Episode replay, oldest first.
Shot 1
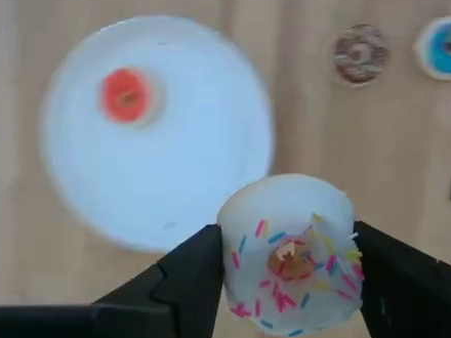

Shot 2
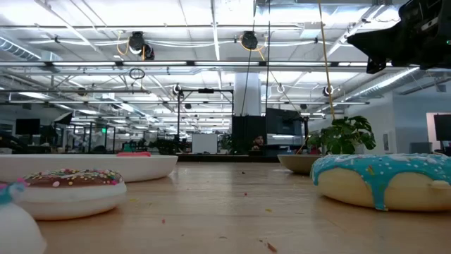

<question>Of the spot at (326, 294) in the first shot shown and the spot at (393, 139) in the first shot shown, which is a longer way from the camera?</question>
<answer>the spot at (393, 139) in the first shot shown</answer>
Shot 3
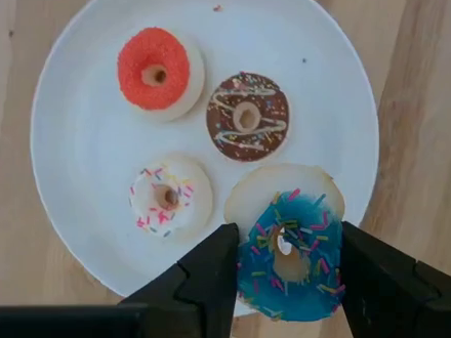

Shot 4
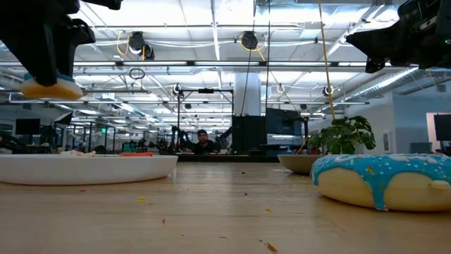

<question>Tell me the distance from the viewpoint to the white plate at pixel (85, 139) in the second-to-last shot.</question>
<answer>21.3 cm</answer>
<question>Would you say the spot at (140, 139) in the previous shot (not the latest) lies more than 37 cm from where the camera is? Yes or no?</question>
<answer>no</answer>
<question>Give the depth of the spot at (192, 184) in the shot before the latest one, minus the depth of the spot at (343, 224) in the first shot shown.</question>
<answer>10.4 cm</answer>
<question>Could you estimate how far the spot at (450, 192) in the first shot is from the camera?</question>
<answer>28.5 cm</answer>
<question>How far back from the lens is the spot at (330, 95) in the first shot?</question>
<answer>28.4 cm</answer>
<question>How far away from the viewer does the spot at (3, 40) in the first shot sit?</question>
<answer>31.2 cm</answer>
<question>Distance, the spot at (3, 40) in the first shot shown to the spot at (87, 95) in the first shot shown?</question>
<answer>9.3 cm</answer>
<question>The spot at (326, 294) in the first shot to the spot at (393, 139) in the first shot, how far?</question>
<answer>23.8 cm</answer>
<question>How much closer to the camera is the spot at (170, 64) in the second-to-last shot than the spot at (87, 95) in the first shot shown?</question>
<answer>11.9 cm</answer>
